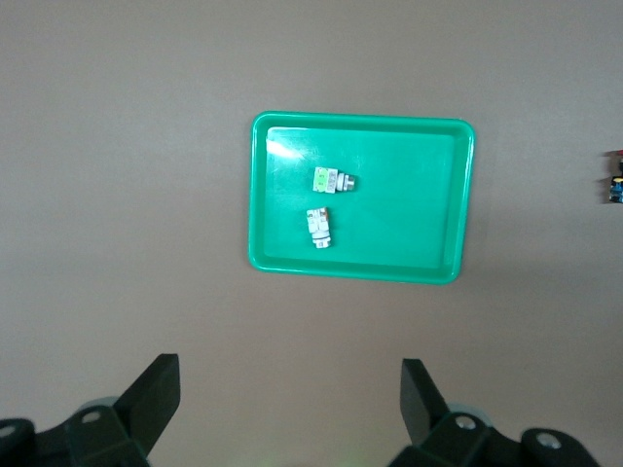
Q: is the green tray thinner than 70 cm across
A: Yes.
